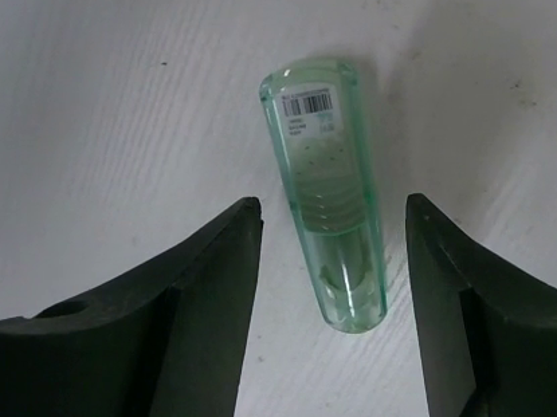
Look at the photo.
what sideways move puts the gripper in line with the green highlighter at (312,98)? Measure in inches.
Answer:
left 0.2
